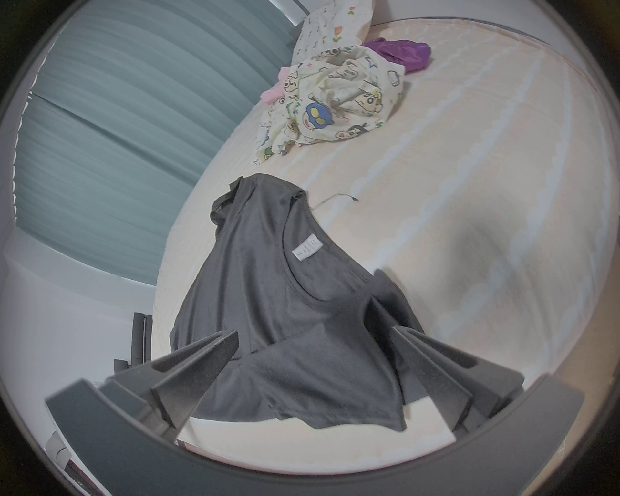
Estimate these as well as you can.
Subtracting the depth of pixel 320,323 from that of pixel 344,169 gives 2 inches.
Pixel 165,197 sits 50 inches from the camera.
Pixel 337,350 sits 5 inches from the camera.
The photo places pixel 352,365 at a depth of 4 inches.
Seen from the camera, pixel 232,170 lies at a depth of 20 inches.
